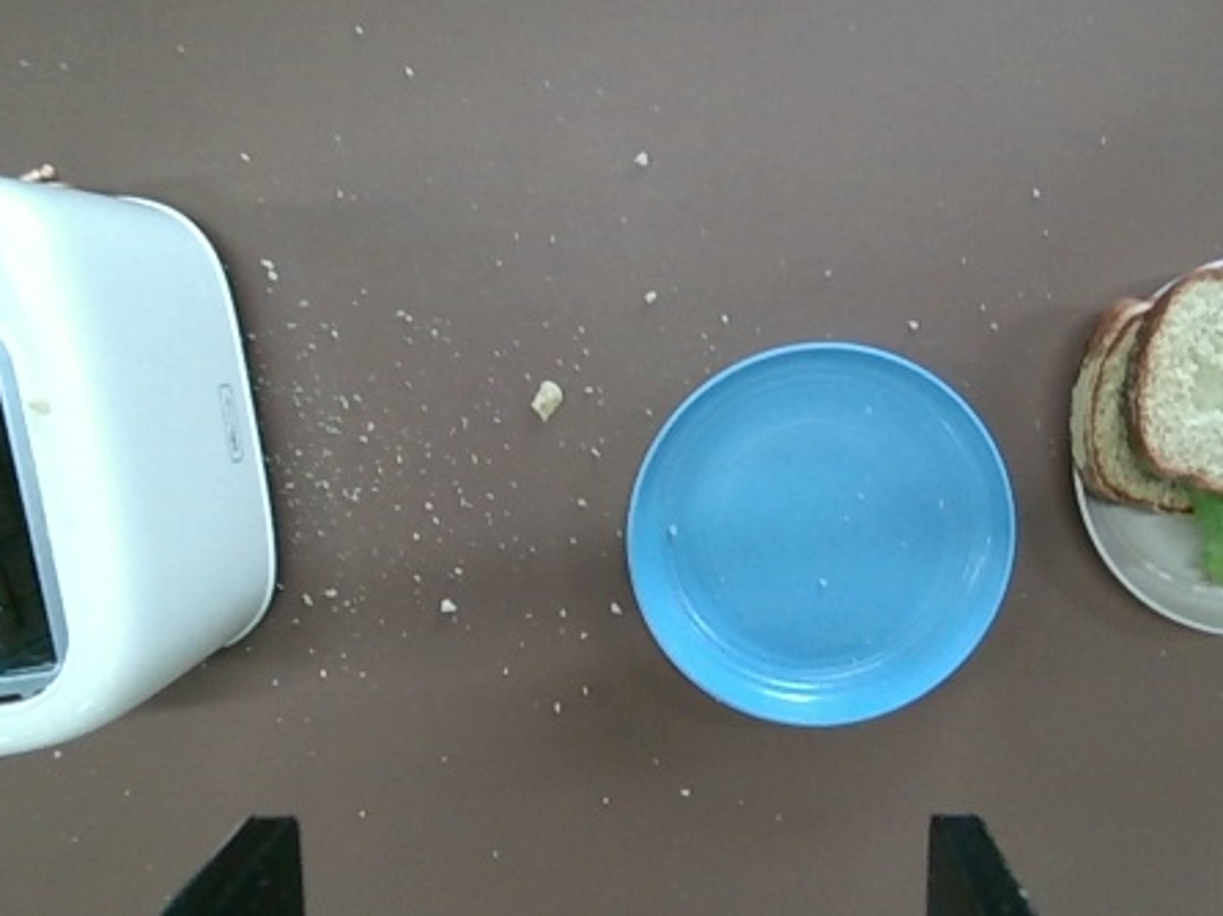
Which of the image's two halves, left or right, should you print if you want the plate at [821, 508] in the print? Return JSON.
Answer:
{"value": "right"}
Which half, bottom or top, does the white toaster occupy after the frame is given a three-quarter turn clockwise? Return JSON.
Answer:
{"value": "bottom"}
